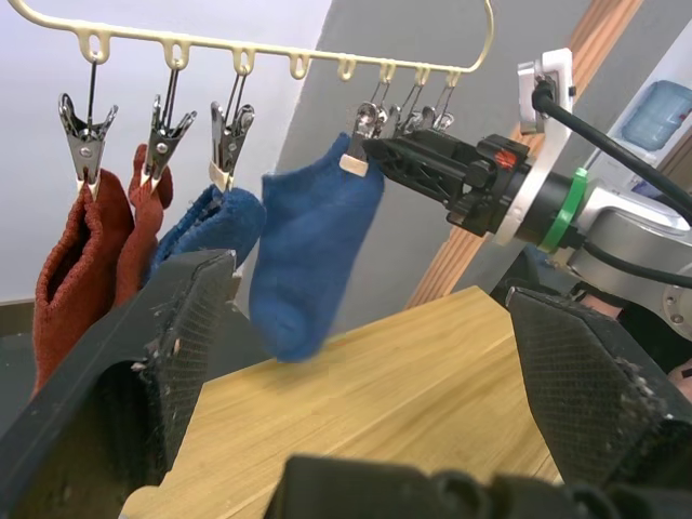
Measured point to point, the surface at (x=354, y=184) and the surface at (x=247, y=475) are 24 centimetres apart.
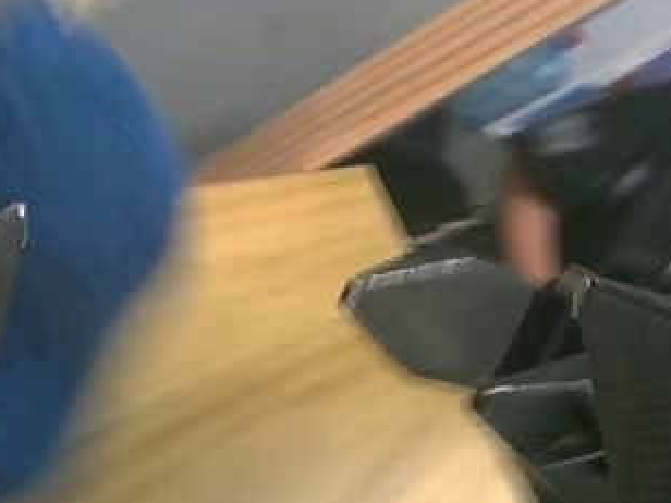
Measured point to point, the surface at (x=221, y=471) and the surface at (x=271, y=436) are 4 centimetres apart.
